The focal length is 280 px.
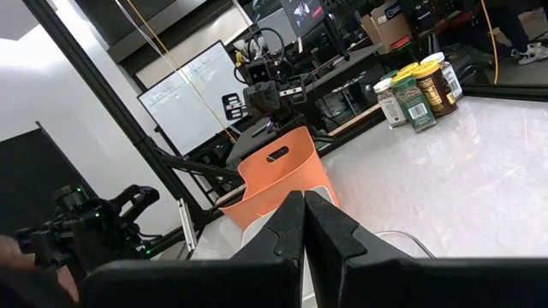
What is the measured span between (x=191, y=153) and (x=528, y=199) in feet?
11.87

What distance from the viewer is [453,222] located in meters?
0.32

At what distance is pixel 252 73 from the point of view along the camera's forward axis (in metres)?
0.60

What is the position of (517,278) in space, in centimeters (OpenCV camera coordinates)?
(3.0, 1.5, 3.5)

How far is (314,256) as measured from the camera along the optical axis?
85mm

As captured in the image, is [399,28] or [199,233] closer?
[199,233]

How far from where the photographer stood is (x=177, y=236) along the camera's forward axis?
0.82 meters

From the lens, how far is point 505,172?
0.34m

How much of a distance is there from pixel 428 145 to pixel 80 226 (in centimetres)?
65.4

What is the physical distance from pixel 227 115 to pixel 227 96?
0.04 m

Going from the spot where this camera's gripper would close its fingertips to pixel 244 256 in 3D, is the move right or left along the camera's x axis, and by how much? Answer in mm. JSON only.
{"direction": "left", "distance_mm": 17}

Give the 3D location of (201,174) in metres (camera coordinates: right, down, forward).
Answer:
(-0.215, 0.056, 0.798)

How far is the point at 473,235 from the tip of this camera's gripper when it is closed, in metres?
0.28

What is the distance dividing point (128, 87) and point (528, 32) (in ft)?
14.45

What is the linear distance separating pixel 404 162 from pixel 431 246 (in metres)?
0.21

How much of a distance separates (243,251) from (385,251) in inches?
1.23

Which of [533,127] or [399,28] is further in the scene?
[399,28]

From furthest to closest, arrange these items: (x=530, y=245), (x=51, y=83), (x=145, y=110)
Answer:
(x=145, y=110) → (x=51, y=83) → (x=530, y=245)

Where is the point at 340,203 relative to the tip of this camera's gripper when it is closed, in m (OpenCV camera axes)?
(0.103, 0.067, 0.388)

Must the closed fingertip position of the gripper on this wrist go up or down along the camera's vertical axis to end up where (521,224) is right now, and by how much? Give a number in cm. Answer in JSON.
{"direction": "down", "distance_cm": 5.0}

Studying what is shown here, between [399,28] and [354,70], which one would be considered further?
[399,28]

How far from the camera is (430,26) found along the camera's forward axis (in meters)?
2.22

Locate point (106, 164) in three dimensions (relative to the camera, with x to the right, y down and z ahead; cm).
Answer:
(-135.1, 7.3, 219.4)

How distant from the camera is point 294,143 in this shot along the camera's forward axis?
0.65m

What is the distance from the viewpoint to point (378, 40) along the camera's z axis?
92.51 inches

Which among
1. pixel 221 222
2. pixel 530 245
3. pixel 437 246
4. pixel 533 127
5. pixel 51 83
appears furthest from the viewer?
pixel 51 83

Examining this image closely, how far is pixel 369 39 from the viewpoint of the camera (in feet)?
8.26
